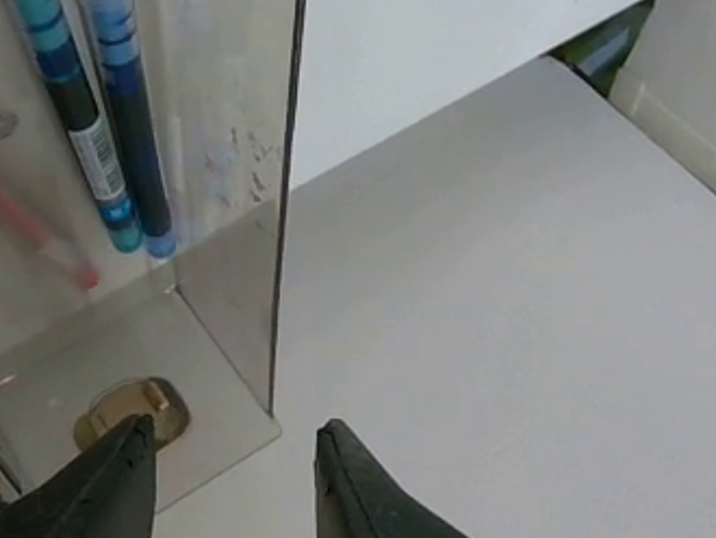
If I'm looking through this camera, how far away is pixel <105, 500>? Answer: Around 10.8 centimetres.
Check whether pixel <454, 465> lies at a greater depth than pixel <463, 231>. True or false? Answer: false
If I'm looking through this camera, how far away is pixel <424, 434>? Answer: Looks like 32.6 centimetres.
